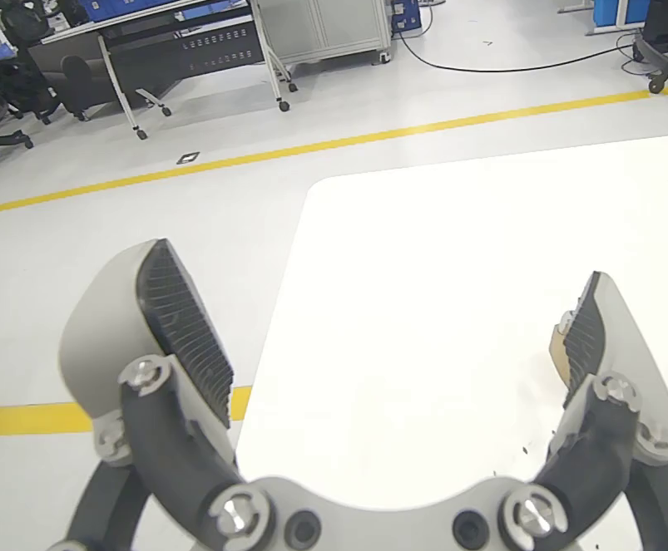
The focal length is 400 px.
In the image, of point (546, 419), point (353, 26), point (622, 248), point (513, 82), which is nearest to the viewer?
point (546, 419)

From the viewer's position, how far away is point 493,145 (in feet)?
5.525

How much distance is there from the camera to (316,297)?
39.0cm

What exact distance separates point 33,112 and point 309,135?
3095 mm

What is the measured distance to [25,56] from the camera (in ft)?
10.403

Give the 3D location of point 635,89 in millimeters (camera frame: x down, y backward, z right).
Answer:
(-924, -1697, 1484)

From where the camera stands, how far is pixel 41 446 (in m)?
1.253

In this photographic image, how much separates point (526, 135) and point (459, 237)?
1605 mm

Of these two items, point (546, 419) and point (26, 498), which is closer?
point (546, 419)

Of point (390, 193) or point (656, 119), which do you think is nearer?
point (390, 193)

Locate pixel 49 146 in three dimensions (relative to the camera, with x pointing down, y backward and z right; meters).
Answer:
(-0.970, -3.186, -2.137)

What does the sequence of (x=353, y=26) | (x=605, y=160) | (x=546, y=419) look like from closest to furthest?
(x=546, y=419), (x=605, y=160), (x=353, y=26)

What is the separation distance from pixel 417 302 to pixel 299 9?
9.484ft

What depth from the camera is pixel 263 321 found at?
1344 mm

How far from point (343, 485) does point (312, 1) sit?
3.002m

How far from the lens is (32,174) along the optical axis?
2.866m

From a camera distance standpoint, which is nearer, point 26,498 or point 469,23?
point 26,498

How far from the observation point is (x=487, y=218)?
1.294ft

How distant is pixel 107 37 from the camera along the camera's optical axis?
8.131 ft

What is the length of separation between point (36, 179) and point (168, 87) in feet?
4.377

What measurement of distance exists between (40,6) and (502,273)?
4.068 metres

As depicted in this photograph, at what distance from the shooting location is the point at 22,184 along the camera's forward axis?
2.787m

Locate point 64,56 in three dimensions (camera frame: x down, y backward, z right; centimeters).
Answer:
(-163.4, -308.2, -201.3)
